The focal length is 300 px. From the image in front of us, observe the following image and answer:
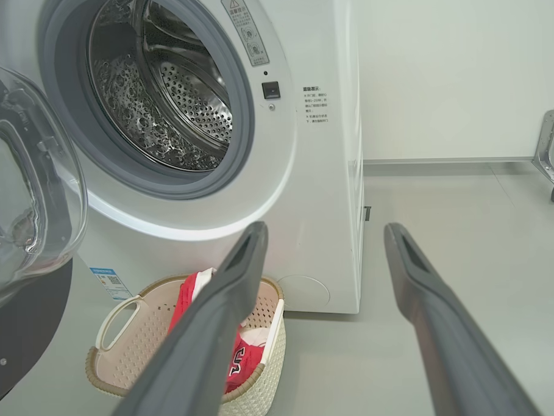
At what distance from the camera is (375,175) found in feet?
3.534

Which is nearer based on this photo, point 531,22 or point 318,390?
point 318,390

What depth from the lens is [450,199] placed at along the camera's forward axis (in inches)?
34.11

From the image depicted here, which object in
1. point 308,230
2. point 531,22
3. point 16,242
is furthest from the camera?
point 531,22

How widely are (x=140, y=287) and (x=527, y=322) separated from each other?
77.4 cm

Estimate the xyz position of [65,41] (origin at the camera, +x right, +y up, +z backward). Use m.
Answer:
(-0.287, 0.226, -0.448)

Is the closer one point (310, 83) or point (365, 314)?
point (310, 83)

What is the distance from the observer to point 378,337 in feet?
1.759

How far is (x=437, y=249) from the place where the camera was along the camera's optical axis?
70.2cm

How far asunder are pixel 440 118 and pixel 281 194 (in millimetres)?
697

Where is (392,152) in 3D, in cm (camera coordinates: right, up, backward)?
(37.8, 18.4, -96.7)

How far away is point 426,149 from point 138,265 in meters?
0.868

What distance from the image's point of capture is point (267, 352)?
1.348ft

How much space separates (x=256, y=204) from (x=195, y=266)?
178 millimetres

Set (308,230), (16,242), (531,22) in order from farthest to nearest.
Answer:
(531,22)
(308,230)
(16,242)

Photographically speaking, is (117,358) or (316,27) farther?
(117,358)

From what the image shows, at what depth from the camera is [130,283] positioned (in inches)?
26.33

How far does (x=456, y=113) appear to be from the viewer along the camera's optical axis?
2.807 ft

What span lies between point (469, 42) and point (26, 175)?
97.2 cm

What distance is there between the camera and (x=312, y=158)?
1.347ft

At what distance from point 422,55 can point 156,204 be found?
78.3 cm

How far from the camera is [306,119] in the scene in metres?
0.387

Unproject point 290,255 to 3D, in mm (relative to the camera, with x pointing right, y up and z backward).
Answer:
(22, -82, -509)
